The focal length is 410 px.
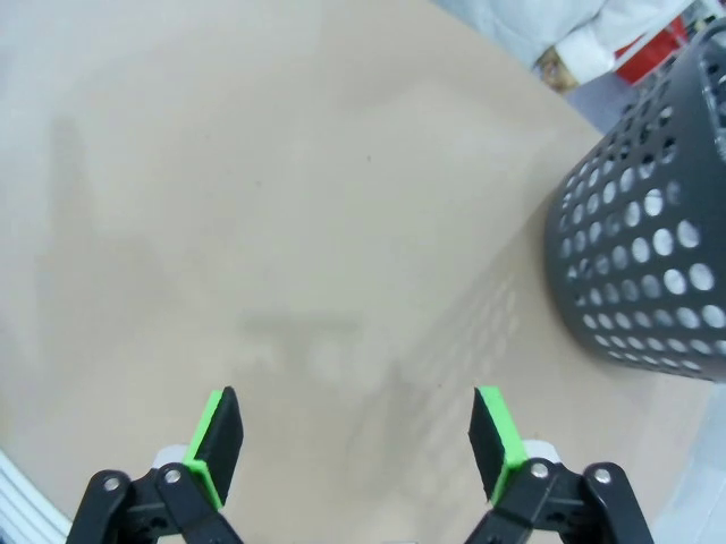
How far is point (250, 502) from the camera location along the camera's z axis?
262 mm

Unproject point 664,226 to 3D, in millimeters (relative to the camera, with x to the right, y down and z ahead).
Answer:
(163, -31, 180)

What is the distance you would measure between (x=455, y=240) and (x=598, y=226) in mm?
113

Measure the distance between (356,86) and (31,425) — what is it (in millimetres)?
392

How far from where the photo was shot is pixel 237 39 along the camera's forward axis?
31.4 centimetres

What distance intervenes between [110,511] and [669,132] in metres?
0.28

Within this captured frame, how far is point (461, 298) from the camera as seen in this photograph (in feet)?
1.02

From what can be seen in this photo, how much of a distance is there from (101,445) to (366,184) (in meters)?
0.29

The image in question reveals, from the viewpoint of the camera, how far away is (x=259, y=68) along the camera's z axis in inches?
12.30

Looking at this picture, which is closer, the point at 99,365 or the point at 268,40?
the point at 99,365

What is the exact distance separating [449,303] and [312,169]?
146mm

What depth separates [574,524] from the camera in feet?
0.27

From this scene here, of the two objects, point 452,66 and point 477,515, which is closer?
point 477,515

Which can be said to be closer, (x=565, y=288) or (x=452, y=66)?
(x=565, y=288)

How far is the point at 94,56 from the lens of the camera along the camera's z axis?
0.947 feet

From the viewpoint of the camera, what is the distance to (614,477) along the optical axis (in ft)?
0.26

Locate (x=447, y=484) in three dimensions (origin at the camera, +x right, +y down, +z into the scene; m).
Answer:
(0.065, 0.155, 0.288)

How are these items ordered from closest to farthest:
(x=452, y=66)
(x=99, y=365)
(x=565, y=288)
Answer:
(x=99, y=365)
(x=565, y=288)
(x=452, y=66)

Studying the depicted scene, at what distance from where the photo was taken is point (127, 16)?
0.30m

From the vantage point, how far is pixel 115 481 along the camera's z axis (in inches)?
3.13

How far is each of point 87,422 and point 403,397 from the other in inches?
9.47

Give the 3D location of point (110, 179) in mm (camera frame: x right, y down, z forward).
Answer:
(-201, -83, 277)

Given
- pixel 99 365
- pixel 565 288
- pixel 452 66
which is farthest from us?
pixel 452 66
